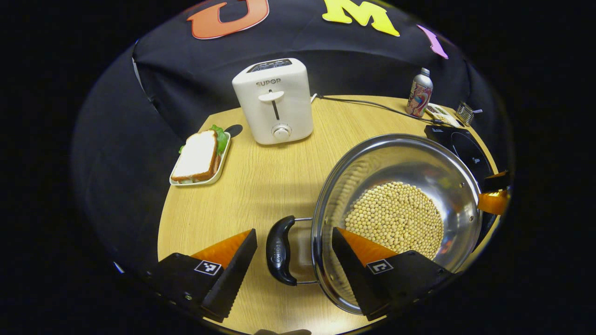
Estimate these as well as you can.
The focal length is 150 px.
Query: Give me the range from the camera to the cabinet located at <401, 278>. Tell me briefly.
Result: I can't spot any cabinet.
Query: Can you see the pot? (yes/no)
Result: yes
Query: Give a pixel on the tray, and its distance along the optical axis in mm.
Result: <223, 157>, 260 millimetres
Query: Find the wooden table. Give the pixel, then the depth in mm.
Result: <261, 186>, 231 millimetres
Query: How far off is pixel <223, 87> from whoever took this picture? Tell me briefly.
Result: 371 millimetres.
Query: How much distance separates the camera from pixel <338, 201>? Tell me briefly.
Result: Looks like 165 millimetres.
